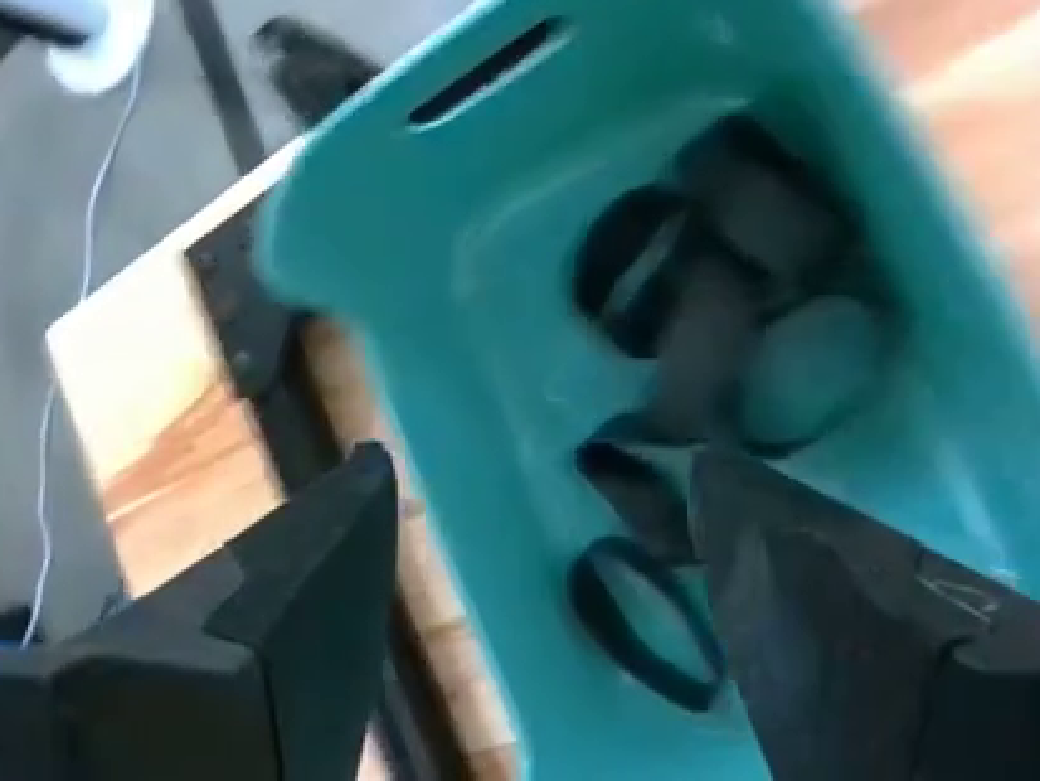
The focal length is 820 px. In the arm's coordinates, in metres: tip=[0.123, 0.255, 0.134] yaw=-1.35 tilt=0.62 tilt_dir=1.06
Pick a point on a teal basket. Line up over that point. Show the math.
Teal basket: pixel (676, 28)
Going straight down, the gripper lands at: (730, 425)
Offset right in the picture: about -0.007 m
Offset up in the picture: about 0.099 m
Picture right, in the arm's axes = (cos(yaw), sin(yaw)) = (cos(-1.35), sin(-1.35)) = (0.219, -0.976)
Picture up, in the arm's axes = (-sin(yaw), cos(yaw)) = (0.976, 0.219)
Move = offset right * picture right + offset up * picture up = -0.007 * (0.219, -0.976) + 0.099 * (0.976, 0.219) = (0.095, 0.029) m
New position = tip + move = (0.123, 0.255) + (0.095, 0.029) = (0.218, 0.284) m
Length of the move = sqrt(0.095^2 + 0.029^2) = 0.099 m
Already lined up (within 0.02 m)? 0.099 >= 0.02, so no
